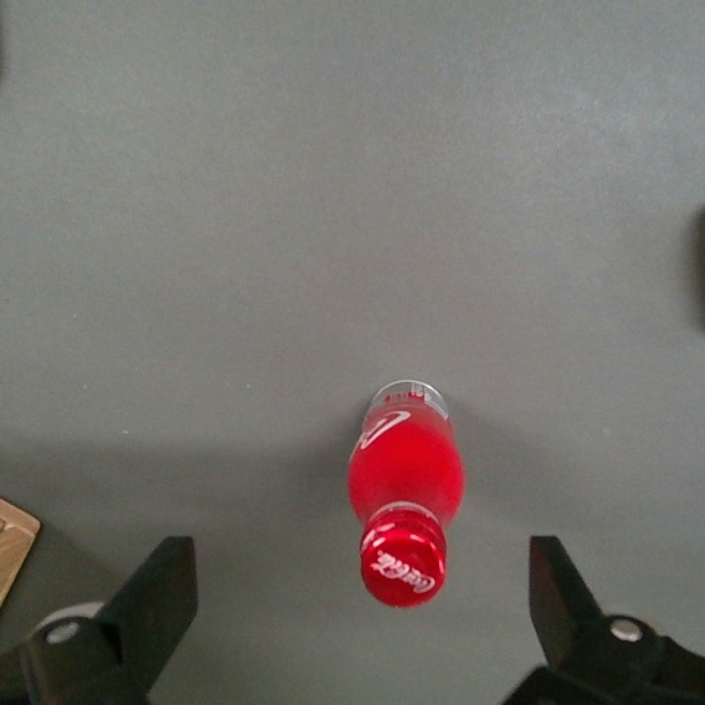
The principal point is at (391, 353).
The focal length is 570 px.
- The bottle's position minus the fingertip position, in camera axes x right, y down, z forward, units of mm: what is it?
= 15, -9, 68
